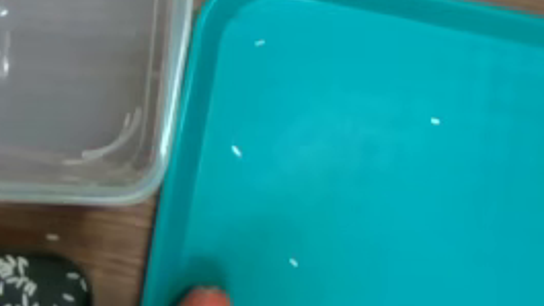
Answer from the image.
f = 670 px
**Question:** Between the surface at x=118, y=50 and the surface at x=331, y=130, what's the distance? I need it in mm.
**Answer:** 124 millimetres.

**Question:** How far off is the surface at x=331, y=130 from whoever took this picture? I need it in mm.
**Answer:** 376 millimetres.

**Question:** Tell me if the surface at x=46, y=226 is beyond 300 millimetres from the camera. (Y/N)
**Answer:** Y.

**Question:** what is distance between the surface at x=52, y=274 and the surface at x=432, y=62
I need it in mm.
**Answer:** 237 millimetres.

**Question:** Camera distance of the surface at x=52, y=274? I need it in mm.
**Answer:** 355 millimetres.

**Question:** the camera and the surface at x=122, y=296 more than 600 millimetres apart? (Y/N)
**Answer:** N.

